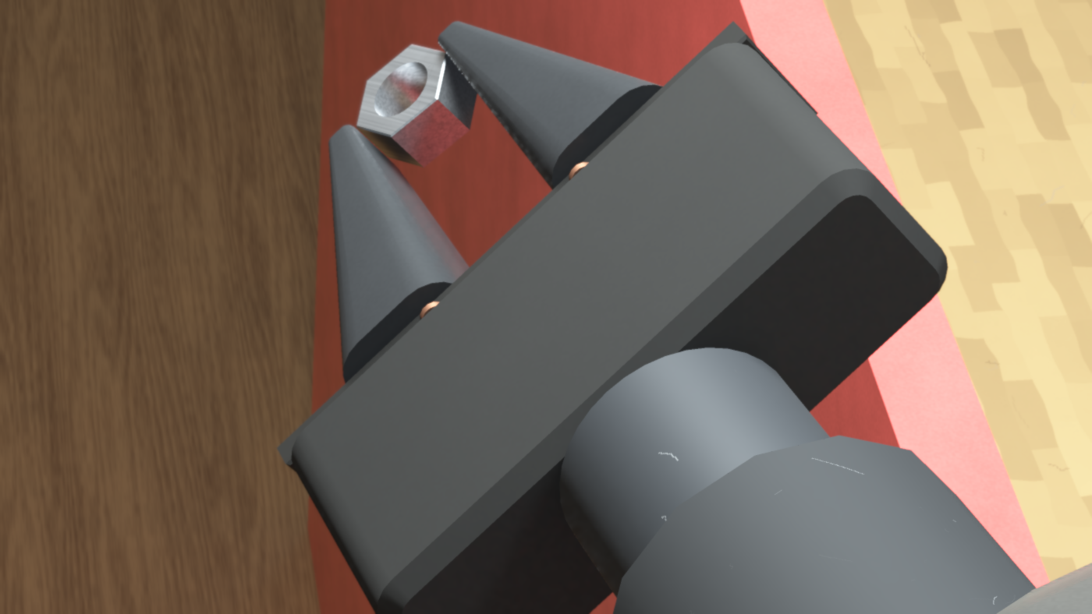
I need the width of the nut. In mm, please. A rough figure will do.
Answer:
Roughly 21 mm.
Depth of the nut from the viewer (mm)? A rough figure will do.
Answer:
Roughly 566 mm.
